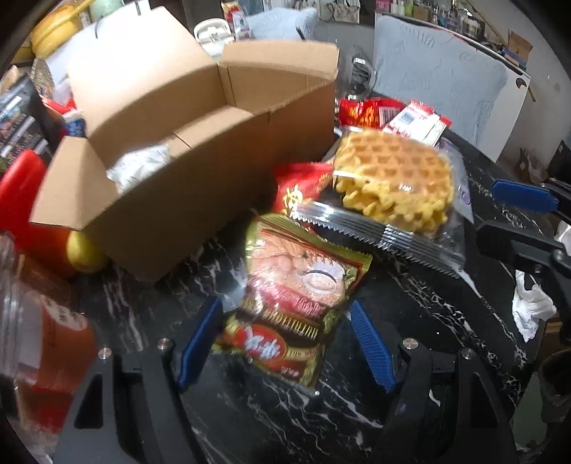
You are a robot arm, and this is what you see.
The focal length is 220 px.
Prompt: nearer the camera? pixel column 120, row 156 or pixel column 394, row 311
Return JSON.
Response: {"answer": "pixel column 394, row 311"}

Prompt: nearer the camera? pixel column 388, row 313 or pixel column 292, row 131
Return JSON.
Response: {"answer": "pixel column 388, row 313"}

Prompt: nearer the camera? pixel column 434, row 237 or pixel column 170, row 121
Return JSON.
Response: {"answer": "pixel column 434, row 237"}

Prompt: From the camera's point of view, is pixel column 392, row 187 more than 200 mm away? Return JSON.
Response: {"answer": false}

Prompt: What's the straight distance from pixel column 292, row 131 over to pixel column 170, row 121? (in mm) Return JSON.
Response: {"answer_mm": 242}

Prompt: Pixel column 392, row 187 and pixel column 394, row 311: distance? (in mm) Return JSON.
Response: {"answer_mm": 86}

